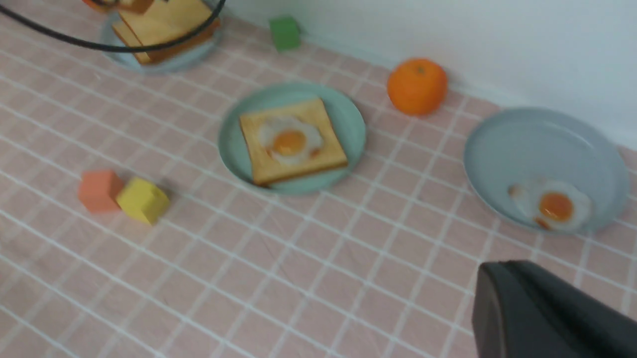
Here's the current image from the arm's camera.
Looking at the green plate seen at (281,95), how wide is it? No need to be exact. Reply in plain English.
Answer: It measures about 190 mm.
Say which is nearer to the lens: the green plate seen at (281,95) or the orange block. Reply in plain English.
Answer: The orange block is in front.
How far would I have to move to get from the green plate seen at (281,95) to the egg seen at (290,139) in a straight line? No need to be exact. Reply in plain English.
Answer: About 104 mm, straight-line.
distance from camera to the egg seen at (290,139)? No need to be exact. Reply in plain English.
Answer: Depth: 562 mm.
